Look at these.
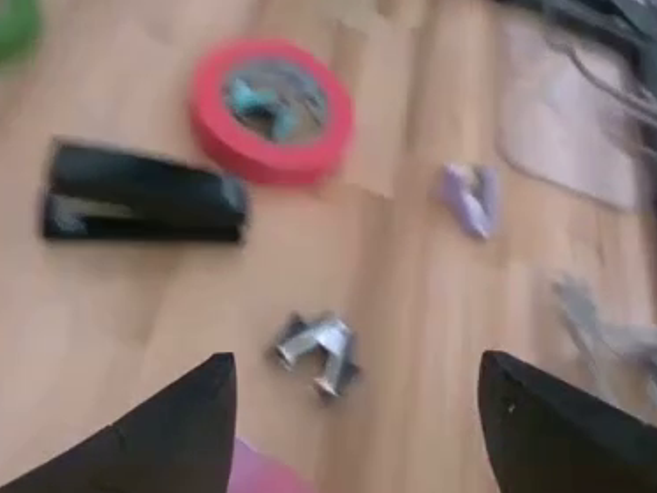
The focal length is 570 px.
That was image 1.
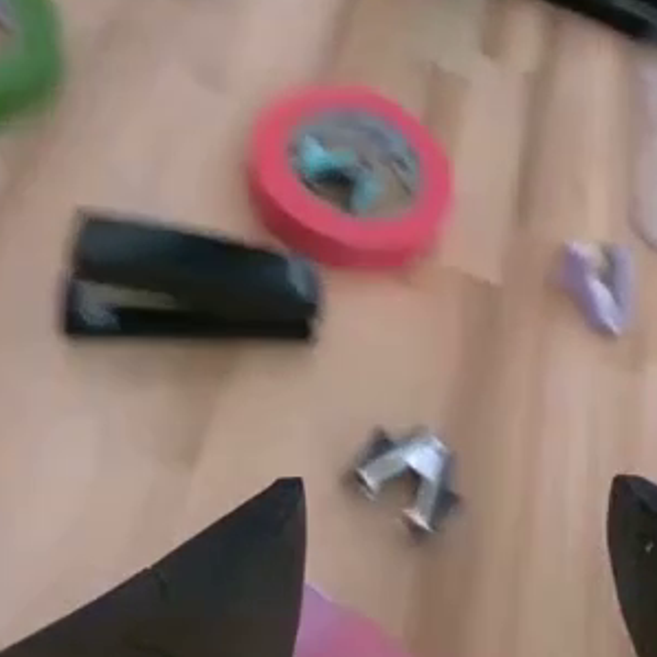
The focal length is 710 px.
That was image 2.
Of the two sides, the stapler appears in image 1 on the left.
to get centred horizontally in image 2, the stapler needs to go right.
